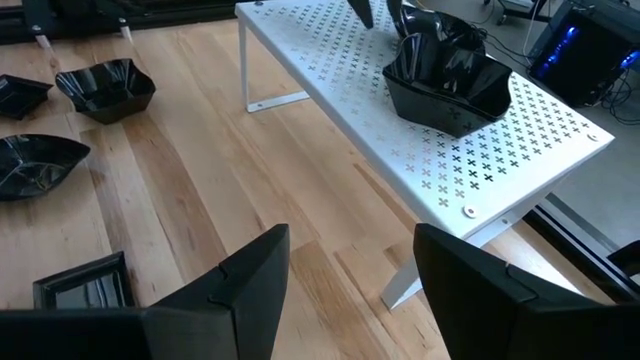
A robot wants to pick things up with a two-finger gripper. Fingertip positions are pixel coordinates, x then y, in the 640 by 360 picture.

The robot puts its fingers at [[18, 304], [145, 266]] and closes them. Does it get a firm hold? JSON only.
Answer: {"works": true}

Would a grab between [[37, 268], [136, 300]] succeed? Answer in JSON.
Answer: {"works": false, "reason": "slips"}

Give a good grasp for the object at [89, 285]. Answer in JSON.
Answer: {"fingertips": [[84, 259], [89, 320]]}

